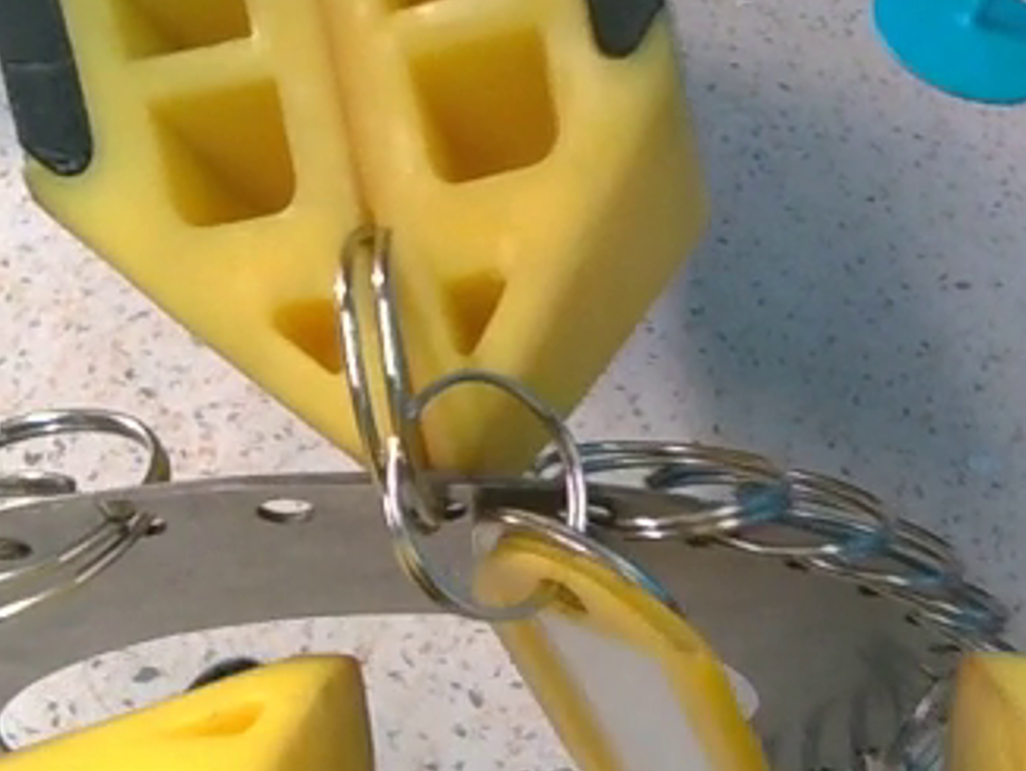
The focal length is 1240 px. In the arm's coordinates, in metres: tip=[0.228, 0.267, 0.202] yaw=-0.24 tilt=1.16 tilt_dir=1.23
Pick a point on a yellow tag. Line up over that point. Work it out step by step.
Yellow tag: at (631, 687)
Spot straight below the gripper: (651, 730)
Offset right in the image ≈ 0.000 m
Offset up in the image ≈ 0.005 m
Image right, in the arm's axes = (cos(yaw), sin(yaw)) = (cos(-0.24), sin(-0.24)) = (0.971, -0.238)
Image up, in the arm's axes = (-sin(yaw), cos(yaw)) = (0.238, 0.971)
Move = offset right × image right + offset up × image up = 0.000 × (0.971, -0.238) + 0.005 × (0.238, 0.971) = (0.001, 0.005) m
Target = tip + move = (0.228, 0.267) + (0.001, 0.005) = (0.229, 0.272) m
Distance to move = √(0.001² + 0.005²) = 0.005 m
Lined up before moving (within 0.02 m)? 0.005 < 0.02, so yes
